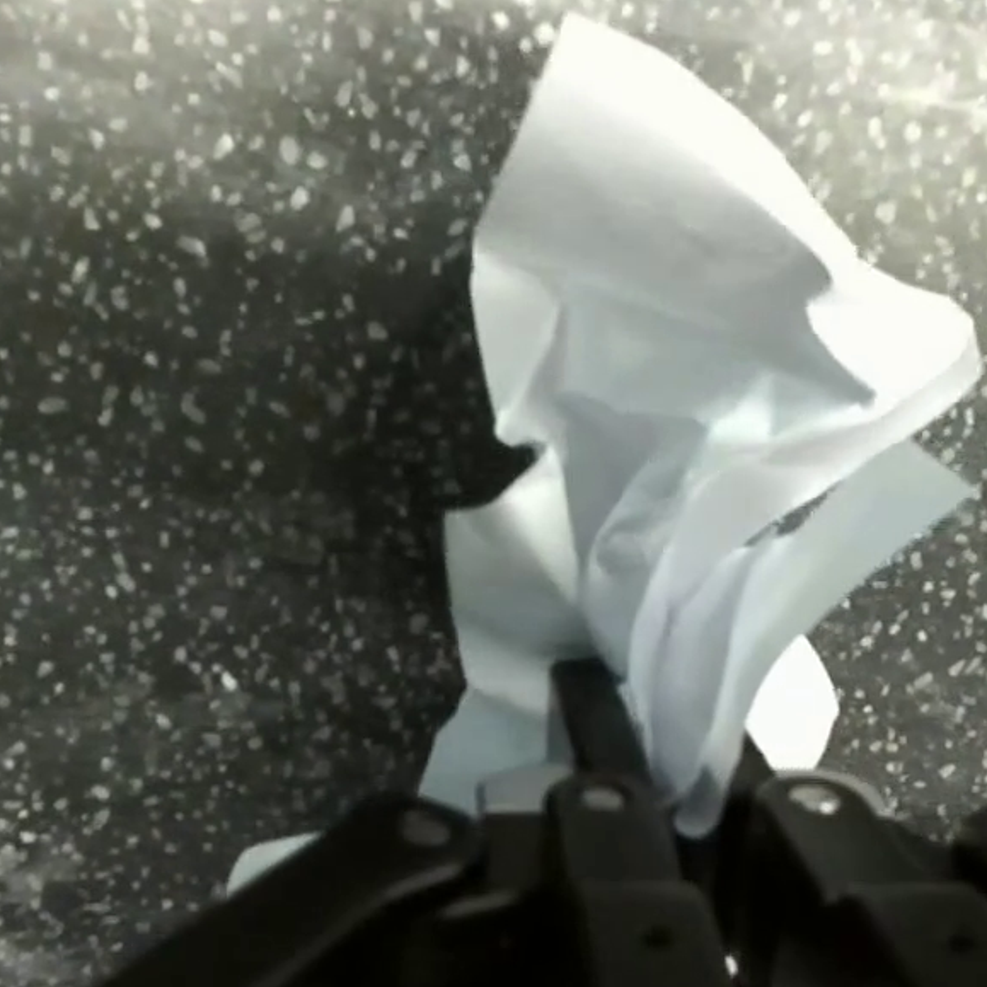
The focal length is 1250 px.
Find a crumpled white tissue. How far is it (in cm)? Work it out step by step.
Pixel: (692, 345)
Endpoints: (680, 802), (745, 116)
Span in pixels = sqrt((745 - 680)^2 + (802 - 116)^2) = 689 px
True span: about 8.0 cm
Distance = focal length * true span / span in pixels = 1250 * 8.0 / 689 = 14.5 cm
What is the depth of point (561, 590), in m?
0.163
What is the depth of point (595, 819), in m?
0.124
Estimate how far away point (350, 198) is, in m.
0.166
